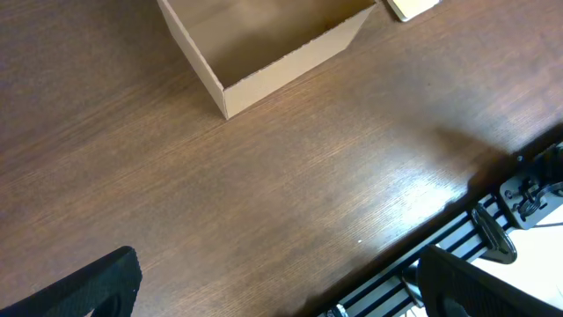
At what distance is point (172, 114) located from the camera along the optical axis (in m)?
0.36

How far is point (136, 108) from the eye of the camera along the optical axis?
35.1 cm

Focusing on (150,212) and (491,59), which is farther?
(491,59)

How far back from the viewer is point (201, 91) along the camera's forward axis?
0.36m

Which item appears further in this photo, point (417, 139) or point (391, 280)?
point (417, 139)

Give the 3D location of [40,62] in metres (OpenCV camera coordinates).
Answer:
(-0.291, -0.116, 0.341)

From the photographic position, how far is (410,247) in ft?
1.24

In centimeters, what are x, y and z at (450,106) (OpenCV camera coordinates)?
(24.4, -7.6, 41.1)

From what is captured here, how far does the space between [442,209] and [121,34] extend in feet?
1.58

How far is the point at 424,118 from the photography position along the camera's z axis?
40.2 centimetres

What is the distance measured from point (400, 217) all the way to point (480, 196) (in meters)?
0.12

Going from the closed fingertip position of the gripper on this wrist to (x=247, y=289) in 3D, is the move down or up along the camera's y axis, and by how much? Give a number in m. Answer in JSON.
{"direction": "down", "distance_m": 0.124}

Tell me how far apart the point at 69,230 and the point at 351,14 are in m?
0.43

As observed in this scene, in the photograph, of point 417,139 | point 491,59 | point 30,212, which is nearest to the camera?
point 30,212

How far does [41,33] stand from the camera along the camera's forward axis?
34.5 cm

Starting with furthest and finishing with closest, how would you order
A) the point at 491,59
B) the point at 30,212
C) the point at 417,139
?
the point at 491,59, the point at 417,139, the point at 30,212

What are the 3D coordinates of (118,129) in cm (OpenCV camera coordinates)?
(-19.9, -3.6, 34.5)

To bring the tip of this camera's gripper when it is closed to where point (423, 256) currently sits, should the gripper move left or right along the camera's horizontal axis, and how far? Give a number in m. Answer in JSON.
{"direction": "right", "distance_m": 0.047}

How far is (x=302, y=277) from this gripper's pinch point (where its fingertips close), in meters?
0.28

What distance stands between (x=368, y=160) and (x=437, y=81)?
0.530 ft

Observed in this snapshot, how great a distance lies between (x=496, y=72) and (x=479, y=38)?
5.8 cm

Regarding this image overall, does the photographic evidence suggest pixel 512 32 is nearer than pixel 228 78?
No

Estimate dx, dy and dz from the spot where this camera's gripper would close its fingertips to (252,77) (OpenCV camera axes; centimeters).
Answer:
(-2.8, -11.2, 18.1)

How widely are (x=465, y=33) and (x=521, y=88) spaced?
0.12 meters

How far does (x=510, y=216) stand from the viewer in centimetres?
37.9

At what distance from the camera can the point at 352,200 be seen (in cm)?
37.5

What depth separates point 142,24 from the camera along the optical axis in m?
0.36
